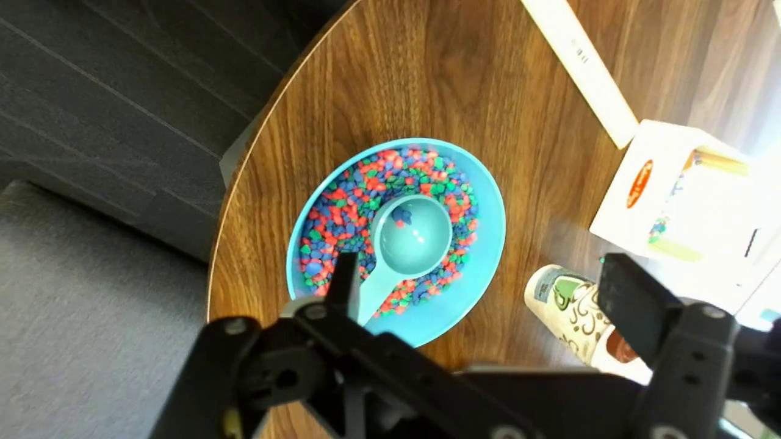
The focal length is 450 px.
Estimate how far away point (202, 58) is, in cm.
119.2
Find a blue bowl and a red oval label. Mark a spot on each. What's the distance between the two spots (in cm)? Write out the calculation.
Blue bowl: pixel (427, 319), depth ≈ 38.3 cm
Red oval label: pixel (641, 180), depth ≈ 46.0 cm
Gap across the image ≈ 25.8 cm
Depth gap = 46.0 − 38.3 = 7.7 cm
Distance = √(gap across the image² + depth gap²) = √(25.8² + 7.7²) = 26.9 cm
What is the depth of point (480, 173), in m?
0.339
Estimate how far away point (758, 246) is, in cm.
67.2
